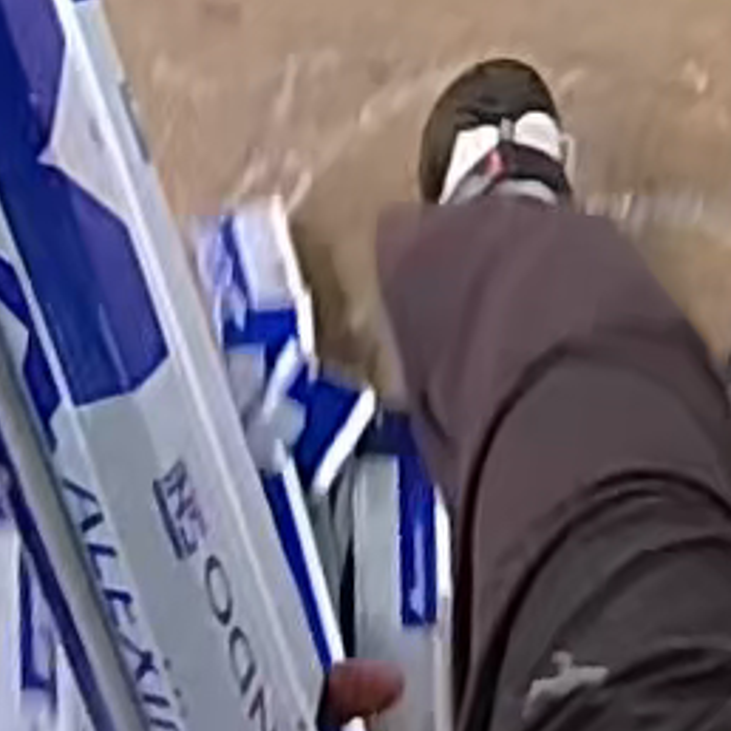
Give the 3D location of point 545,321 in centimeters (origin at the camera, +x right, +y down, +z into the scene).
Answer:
(8.2, -1.9, 79.9)

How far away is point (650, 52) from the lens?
1421 millimetres

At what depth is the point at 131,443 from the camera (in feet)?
1.48

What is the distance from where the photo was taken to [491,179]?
1331 mm

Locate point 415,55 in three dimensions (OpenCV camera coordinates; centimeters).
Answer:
(3.9, -24.7, 142.8)

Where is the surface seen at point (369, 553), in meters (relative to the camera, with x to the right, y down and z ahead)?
(0.003, 0.150, 1.380)

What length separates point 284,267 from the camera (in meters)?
1.41

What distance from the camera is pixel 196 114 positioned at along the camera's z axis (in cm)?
144.7

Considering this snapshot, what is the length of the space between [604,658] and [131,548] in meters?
0.26

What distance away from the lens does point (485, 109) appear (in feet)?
4.45

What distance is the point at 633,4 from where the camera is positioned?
1424mm

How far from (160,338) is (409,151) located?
0.95 meters

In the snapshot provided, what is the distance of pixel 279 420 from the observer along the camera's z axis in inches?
54.27

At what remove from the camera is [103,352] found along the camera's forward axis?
1.451ft

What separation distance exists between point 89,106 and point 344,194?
0.96m
